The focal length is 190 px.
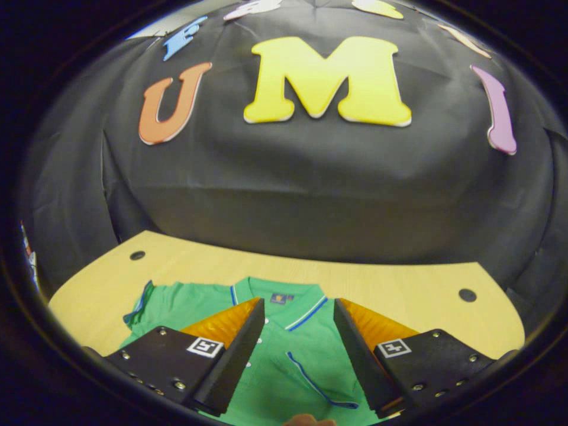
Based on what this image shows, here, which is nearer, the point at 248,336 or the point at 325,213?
the point at 248,336

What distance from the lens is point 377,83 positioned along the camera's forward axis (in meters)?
0.26

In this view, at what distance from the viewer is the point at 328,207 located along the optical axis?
1.263 ft

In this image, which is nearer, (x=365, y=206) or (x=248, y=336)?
(x=248, y=336)

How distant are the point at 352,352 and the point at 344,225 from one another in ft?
1.10

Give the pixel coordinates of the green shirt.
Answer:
[287,367]

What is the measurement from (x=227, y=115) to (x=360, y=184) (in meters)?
0.35

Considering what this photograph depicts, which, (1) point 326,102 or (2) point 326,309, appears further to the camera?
(1) point 326,102

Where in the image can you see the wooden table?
(411,290)

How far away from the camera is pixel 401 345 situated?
0.176 ft

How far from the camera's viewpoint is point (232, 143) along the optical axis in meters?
0.39

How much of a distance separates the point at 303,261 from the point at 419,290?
0.28 metres

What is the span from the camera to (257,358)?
18.3 cm

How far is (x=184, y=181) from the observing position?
0.45 meters

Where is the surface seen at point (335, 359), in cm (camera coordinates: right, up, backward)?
(6.3, -22.3, -17.3)

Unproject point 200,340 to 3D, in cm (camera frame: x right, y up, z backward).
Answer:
(-4.5, -7.2, -6.7)

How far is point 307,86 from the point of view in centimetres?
30.8

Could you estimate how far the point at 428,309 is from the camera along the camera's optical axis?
231 mm

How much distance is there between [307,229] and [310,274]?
0.373 ft
